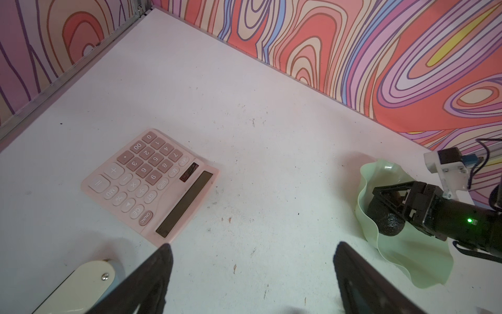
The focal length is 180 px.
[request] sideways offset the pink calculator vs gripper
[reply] Left by 0.136 m.
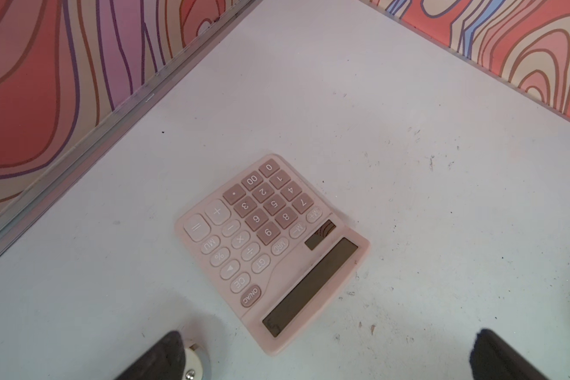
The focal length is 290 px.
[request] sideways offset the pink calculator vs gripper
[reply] Left by 0.039 m.
